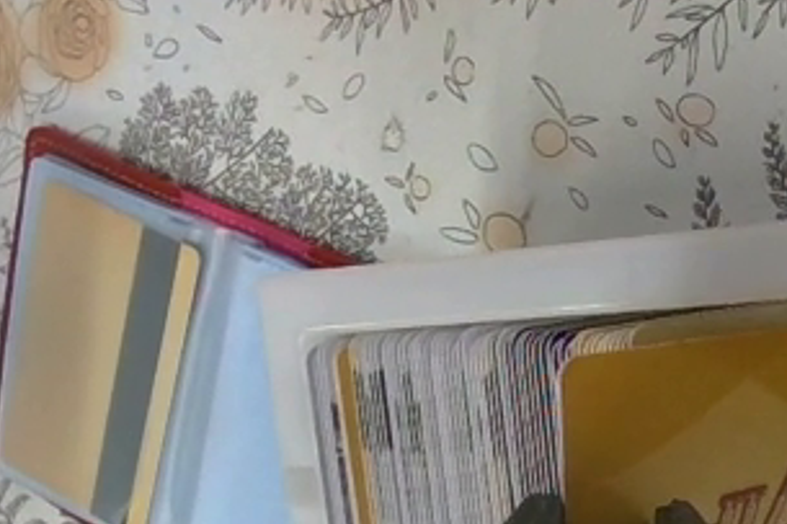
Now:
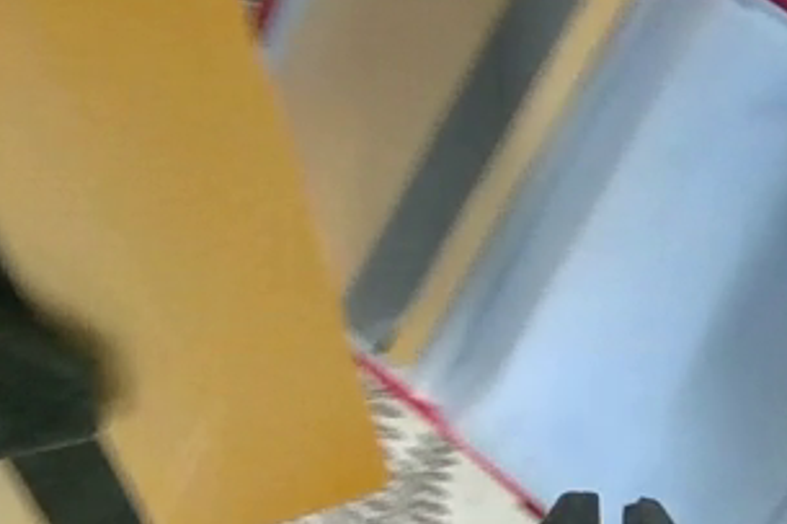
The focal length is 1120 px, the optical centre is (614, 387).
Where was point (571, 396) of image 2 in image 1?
out of view
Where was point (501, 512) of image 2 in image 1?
out of view
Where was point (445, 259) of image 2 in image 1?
[143, 458]
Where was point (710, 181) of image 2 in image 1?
hidden
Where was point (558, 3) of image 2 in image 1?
[161, 280]
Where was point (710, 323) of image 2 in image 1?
hidden
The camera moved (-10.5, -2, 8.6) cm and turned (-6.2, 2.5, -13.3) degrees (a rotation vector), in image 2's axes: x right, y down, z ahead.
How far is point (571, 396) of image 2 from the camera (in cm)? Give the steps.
Same point in image 1: out of view, so can't triangulate
Depth by eye ≈ 19.8 cm
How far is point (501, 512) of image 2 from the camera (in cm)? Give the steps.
Same point in image 1: out of view, so can't triangulate
Depth by eye ≈ 22.0 cm
